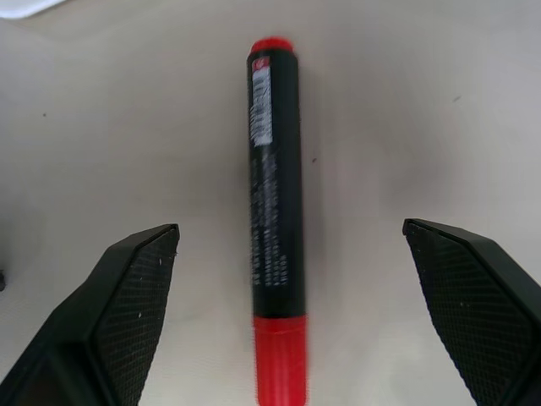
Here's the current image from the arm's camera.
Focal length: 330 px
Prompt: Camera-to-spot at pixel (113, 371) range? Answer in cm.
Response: 6.1 centimeters

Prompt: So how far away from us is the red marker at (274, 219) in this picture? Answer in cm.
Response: 11.7 centimeters

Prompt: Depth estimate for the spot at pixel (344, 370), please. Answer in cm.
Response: 11.6 centimeters

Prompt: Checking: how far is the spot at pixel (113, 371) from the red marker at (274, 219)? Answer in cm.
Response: 6.9 centimeters

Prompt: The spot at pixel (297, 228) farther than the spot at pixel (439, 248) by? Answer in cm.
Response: 3.7 centimeters

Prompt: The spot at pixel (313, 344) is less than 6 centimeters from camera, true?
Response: No

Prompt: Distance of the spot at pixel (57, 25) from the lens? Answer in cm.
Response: 14.0 centimeters

